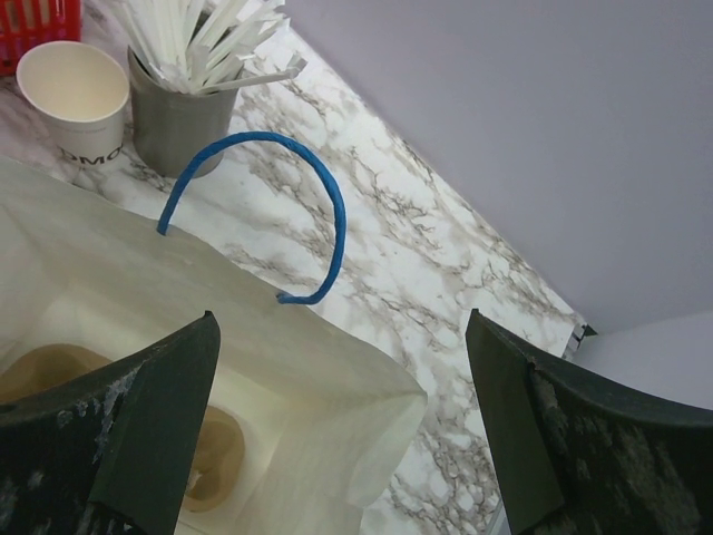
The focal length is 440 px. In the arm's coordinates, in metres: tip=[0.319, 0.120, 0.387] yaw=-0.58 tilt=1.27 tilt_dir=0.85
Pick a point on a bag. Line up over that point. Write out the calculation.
Bag: at (323, 468)
Spot straight below the gripper: (213, 406)
Offset right in the image ≈ 0.055 m
Offset up in the image ≈ -0.053 m
Image right, in the arm's axes = (cos(yaw), sin(yaw)) = (cos(-0.58), sin(-0.58)) = (0.836, -0.548)
Image up, in the arm's axes = (-sin(yaw), cos(yaw)) = (0.548, 0.836)
Move = offset right · image right + offset up · image up = 0.055 · (0.836, -0.548) + (-0.053) · (0.548, 0.836) = (0.017, -0.074) m
Target = tip + move = (0.319, 0.120) + (0.017, -0.074) = (0.336, 0.046) m
Length of the move = √(0.017² + (-0.074)²) = 0.076 m
Lined up to begin with (within 0.02 m)? 0.076 ≥ 0.02, so no
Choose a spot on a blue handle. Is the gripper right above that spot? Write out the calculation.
Blue handle: at (162, 227)
Spot straight below the gripper: (213, 406)
Offset right in the image ≈ -0.065 m
Offset up in the image ≈ 0.071 m
Image right, in the arm's axes = (cos(yaw), sin(yaw)) = (cos(-0.58), sin(-0.58)) = (0.836, -0.548)
Image up, in the arm's axes = (-sin(yaw), cos(yaw)) = (0.548, 0.836)
Move = offset right · image right + offset up · image up = -0.065 · (0.836, -0.548) + 0.071 · (0.548, 0.836) = (-0.015, 0.095) m
Target = tip + move = (0.319, 0.120) + (-0.015, 0.095) = (0.304, 0.215) m
Length of the move = √((-0.015)² + 0.095²) = 0.096 m
Lined up (within 0.02 m)? 0.096 ≥ 0.02, so no
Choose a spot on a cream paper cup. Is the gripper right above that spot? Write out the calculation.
Cream paper cup: at (75, 84)
Spot straight below the gripper: (213, 406)
Offset right in the image ≈ -0.174 m
Offset up in the image ≈ 0.293 m
Image right, in the arm's axes = (cos(yaw), sin(yaw)) = (cos(-0.58), sin(-0.58)) = (0.836, -0.548)
Image up, in the arm's axes = (-sin(yaw), cos(yaw)) = (0.548, 0.836)
Move = offset right · image right + offset up · image up = -0.174 · (0.836, -0.548) + 0.293 · (0.548, 0.836) = (0.015, 0.340) m
Target = tip + move = (0.319, 0.120) + (0.015, 0.340) = (0.334, 0.460) m
Length of the move = √(0.015² + 0.340²) = 0.340 m
Lined up (within 0.02 m)? 0.340 ≥ 0.02, so no
